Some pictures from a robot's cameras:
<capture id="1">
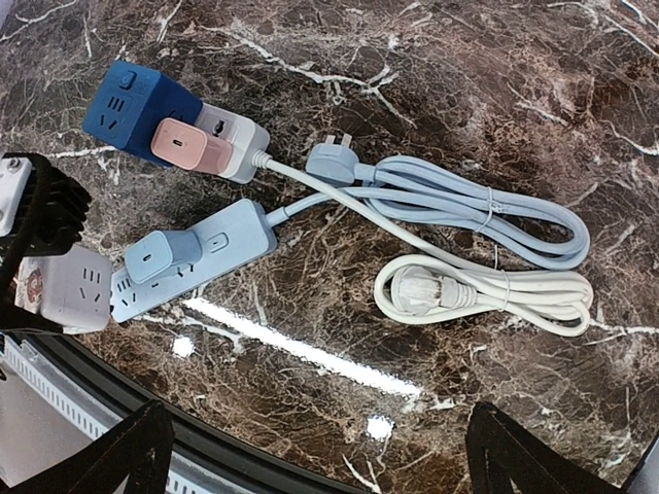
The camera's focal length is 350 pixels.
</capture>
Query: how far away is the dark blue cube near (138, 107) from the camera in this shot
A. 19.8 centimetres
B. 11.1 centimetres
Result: A. 19.8 centimetres
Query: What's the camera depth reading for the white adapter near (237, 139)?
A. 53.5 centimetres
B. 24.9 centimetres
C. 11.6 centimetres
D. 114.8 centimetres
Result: B. 24.9 centimetres
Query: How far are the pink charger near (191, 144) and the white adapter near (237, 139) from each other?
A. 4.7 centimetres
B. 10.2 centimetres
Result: A. 4.7 centimetres
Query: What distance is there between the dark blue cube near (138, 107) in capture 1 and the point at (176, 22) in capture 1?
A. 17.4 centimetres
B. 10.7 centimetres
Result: A. 17.4 centimetres
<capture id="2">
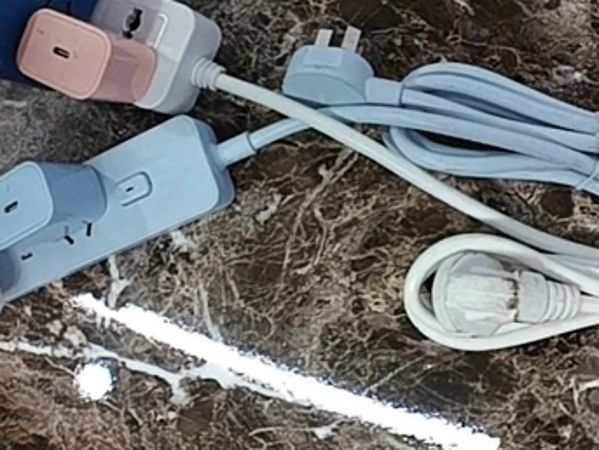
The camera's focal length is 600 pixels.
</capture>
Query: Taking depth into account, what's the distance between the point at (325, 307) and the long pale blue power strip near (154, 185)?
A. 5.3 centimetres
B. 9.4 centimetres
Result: B. 9.4 centimetres
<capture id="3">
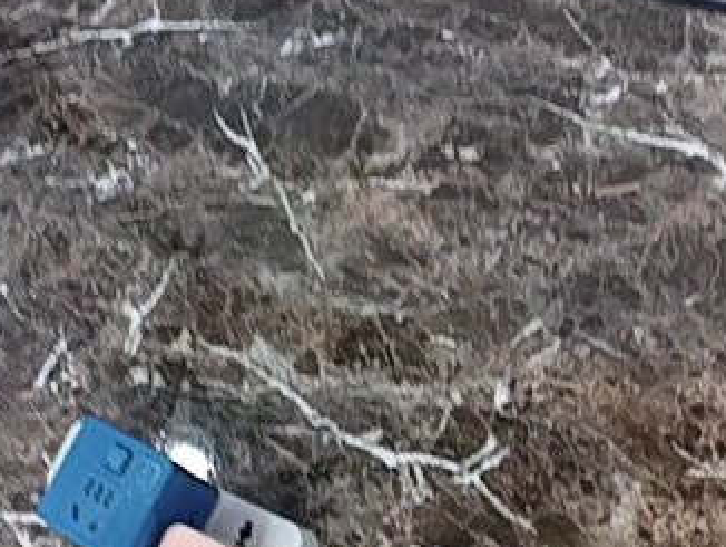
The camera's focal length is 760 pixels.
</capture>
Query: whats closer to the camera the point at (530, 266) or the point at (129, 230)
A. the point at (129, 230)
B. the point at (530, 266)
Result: B. the point at (530, 266)
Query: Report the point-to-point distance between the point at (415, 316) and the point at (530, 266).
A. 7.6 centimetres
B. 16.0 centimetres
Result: A. 7.6 centimetres
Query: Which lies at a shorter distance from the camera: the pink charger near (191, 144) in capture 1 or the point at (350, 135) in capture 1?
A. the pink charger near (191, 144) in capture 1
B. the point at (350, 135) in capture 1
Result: A. the pink charger near (191, 144) in capture 1
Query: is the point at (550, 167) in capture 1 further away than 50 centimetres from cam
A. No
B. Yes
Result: A. No
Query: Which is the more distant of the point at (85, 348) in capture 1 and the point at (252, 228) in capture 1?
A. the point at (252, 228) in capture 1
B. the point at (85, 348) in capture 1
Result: B. the point at (85, 348) in capture 1
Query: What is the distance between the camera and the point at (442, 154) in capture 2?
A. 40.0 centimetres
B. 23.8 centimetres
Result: B. 23.8 centimetres
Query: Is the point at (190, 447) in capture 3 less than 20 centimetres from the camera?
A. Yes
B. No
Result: B. No
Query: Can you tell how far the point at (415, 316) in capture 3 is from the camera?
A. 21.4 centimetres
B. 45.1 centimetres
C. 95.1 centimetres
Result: B. 45.1 centimetres
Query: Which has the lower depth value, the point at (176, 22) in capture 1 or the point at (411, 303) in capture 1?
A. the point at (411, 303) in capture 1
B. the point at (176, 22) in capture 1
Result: A. the point at (411, 303) in capture 1
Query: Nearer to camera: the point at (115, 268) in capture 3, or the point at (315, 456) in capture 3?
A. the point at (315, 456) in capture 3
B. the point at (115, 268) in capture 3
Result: A. the point at (315, 456) in capture 3
